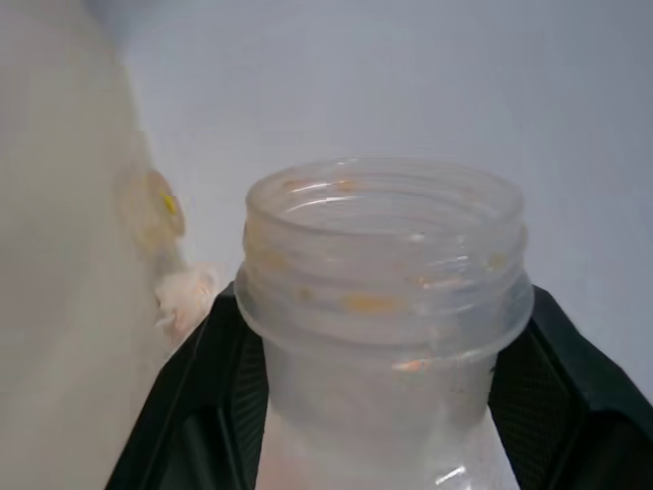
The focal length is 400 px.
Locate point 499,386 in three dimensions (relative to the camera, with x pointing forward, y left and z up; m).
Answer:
(0.075, -0.033, -0.027)

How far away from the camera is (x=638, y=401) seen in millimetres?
59

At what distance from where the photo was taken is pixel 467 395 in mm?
74

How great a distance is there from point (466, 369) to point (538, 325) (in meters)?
0.014

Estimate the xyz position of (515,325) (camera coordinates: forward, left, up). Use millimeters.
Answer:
(71, -34, -14)

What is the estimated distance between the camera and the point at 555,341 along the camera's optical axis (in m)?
0.066

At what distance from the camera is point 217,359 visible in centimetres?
6.4

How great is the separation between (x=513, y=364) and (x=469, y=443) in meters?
0.025

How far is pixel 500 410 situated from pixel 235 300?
0.179 ft

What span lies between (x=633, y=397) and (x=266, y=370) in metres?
0.059

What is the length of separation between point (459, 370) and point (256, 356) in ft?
0.117

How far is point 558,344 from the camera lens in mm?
65

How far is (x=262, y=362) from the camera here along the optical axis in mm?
74

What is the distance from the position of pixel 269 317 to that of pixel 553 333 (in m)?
0.048

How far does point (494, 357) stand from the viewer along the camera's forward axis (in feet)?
0.238

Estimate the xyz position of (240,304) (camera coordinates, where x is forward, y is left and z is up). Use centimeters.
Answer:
(7.4, 1.5, -1.1)

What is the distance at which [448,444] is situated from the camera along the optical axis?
8.1 centimetres

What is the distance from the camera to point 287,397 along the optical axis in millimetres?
77
